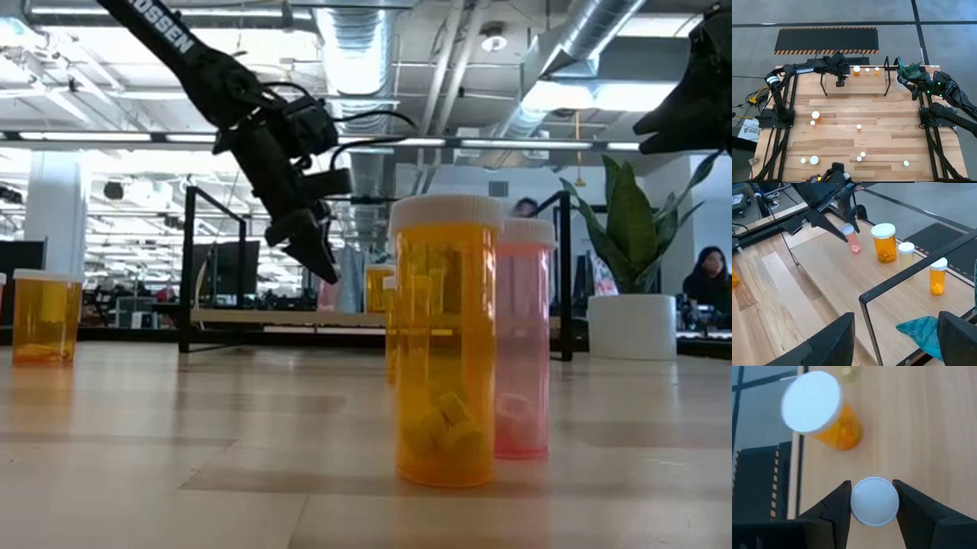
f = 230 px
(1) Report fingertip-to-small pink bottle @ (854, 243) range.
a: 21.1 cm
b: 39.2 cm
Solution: b: 39.2 cm
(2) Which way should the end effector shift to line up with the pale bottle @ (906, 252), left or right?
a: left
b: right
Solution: b: right
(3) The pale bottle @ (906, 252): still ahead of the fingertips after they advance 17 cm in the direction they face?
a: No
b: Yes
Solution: b: Yes
